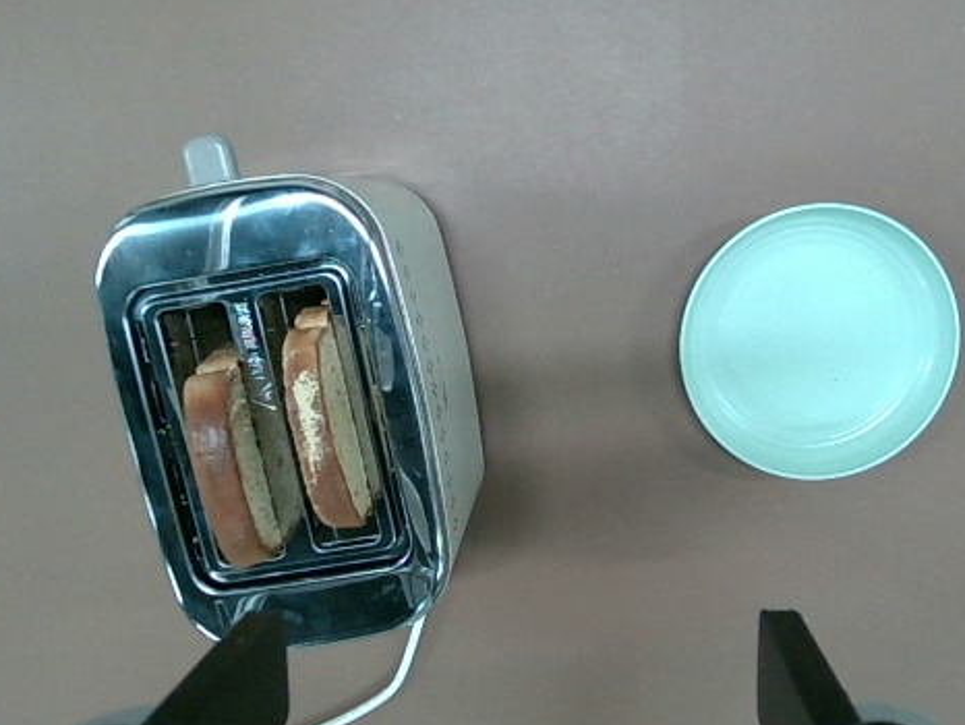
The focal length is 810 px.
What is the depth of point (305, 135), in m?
0.564
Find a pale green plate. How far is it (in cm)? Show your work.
Position in the image: (819, 340)
Edge pixels: (680, 341), (959, 341)
Size in the image = 959 - 680 = 279 px
True size ≈ 19.9 cm
Depth = focal length × true size / size in the image = 810 × 19.9 / 279 = 57.8 cm
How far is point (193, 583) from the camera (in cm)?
42.3
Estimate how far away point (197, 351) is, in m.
0.418
